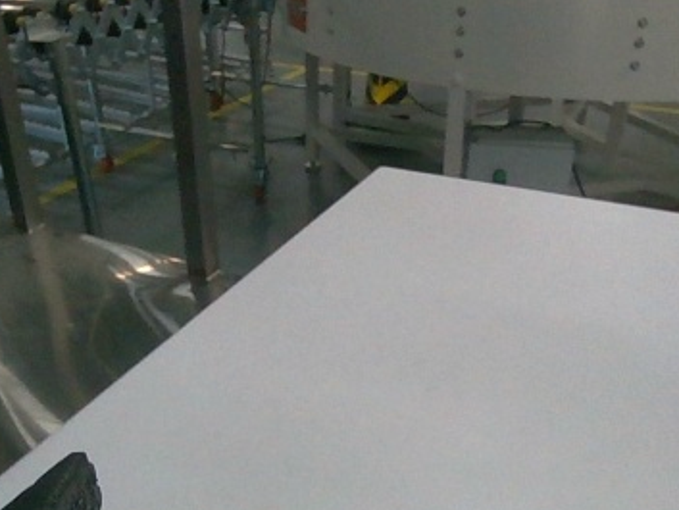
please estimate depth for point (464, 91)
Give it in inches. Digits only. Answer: 71.3
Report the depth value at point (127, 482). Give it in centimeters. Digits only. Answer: 46.6
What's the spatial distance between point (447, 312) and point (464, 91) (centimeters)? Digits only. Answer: 125.7
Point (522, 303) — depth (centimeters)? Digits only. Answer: 65.4
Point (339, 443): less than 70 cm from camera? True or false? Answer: True
